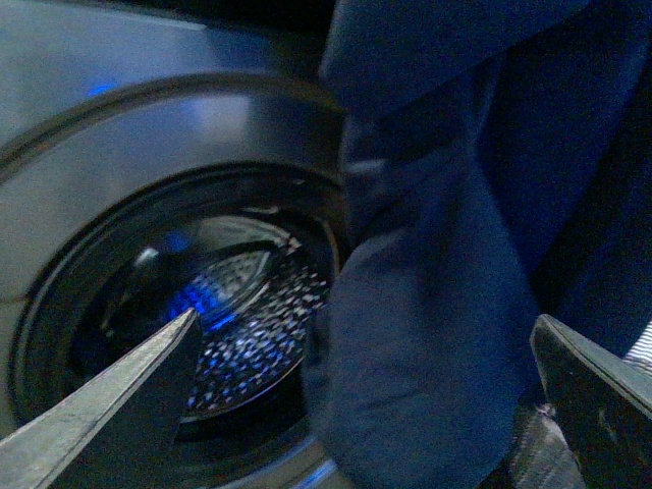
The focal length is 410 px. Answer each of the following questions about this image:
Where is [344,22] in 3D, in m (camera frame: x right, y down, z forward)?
(0.008, -0.090, 0.159)

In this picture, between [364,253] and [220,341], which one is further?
[220,341]

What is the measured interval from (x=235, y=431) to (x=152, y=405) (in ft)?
1.608

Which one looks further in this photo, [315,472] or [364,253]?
[315,472]

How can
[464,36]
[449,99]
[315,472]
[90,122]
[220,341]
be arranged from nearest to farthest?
[464,36], [449,99], [90,122], [315,472], [220,341]

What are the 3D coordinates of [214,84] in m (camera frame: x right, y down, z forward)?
(-0.074, -0.110, 0.269)

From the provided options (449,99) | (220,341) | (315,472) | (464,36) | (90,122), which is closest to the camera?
(464,36)

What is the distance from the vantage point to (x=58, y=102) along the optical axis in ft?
0.755

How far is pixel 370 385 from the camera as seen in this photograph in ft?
0.825

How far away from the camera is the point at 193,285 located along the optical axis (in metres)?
0.812

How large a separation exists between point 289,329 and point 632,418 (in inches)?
26.54

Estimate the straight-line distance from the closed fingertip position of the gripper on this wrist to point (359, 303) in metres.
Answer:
0.167

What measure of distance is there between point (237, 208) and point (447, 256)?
7.21 inches

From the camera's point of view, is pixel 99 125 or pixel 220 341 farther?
pixel 220 341

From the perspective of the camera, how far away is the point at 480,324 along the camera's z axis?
0.731ft

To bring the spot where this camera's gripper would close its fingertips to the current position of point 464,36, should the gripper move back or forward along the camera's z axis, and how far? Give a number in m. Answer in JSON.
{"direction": "forward", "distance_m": 0.061}

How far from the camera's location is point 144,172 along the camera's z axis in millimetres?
278

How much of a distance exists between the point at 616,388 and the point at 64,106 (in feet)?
0.923

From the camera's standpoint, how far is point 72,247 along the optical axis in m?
0.281

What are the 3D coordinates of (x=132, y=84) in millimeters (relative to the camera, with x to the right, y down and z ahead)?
(-116, -101, 244)

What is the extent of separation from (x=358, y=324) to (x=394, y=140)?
0.388ft

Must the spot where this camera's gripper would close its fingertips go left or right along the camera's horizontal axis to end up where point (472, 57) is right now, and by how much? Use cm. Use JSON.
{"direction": "right", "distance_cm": 5.2}

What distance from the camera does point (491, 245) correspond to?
21.7 centimetres

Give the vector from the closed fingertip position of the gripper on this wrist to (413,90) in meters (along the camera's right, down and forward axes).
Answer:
(0.030, -0.092, 0.085)

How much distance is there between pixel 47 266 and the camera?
27.6 cm

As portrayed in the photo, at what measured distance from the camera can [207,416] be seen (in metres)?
0.534

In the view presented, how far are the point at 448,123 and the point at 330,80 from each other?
70 millimetres
